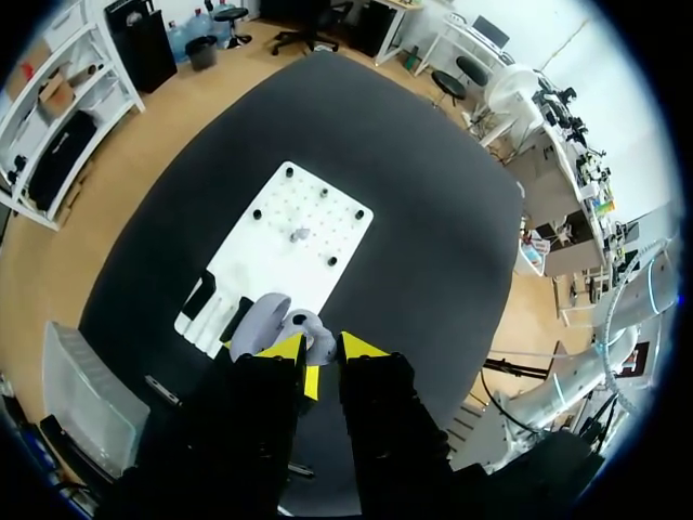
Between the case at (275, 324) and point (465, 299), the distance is 36 cm.
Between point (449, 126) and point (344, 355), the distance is 57 cm.
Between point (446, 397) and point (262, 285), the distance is 36 cm.
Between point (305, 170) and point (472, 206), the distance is 33 cm.
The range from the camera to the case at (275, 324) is 12 cm.
